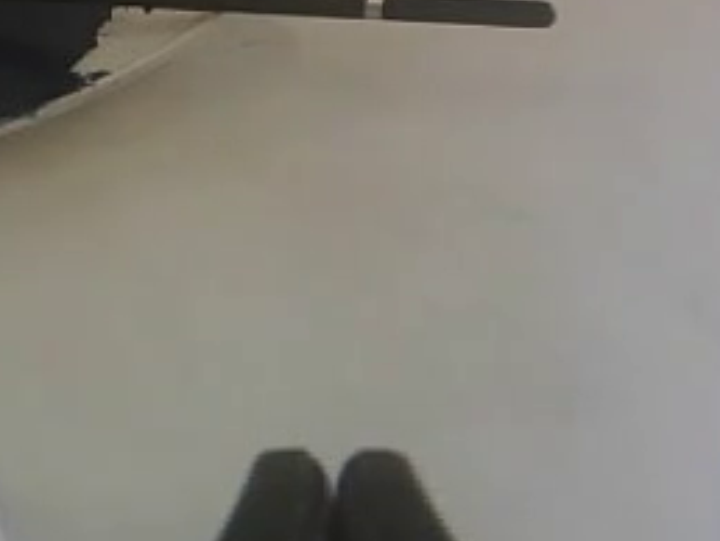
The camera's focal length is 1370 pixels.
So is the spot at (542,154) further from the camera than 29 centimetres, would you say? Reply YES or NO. YES.
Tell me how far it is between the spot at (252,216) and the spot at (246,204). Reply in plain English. The actual distance between the spot at (252,216) and the spot at (246,204) is close to 0.6 centimetres.
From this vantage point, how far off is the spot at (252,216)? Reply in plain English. Measured from the camera, the spot at (252,216) is 42.8 centimetres away.
